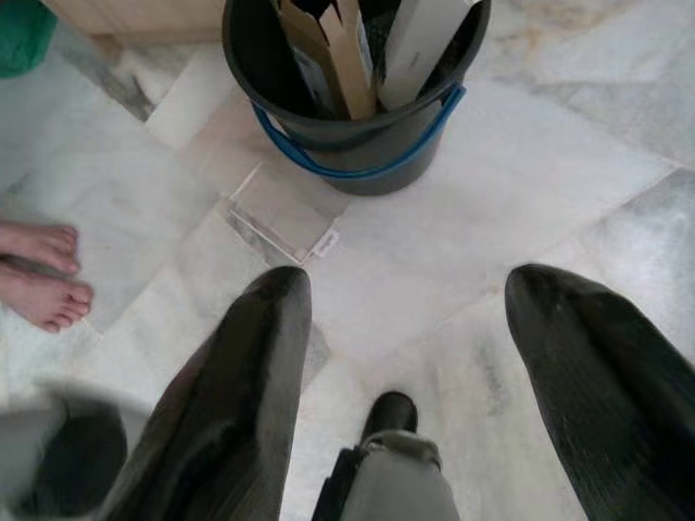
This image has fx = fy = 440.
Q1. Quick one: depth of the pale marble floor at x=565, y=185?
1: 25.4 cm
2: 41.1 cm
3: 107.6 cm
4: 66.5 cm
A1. 4

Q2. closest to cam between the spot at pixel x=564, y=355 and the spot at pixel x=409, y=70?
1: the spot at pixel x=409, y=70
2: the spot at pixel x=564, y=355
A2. 2

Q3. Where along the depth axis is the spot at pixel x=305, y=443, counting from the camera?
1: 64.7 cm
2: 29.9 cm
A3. 1

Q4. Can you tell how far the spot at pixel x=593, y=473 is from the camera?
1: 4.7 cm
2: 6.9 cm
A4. 2

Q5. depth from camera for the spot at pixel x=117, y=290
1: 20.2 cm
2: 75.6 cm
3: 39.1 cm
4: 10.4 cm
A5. 2

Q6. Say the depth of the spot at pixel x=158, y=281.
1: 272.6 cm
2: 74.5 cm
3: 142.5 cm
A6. 2

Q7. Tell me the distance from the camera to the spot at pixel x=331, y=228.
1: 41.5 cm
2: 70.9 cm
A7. 2

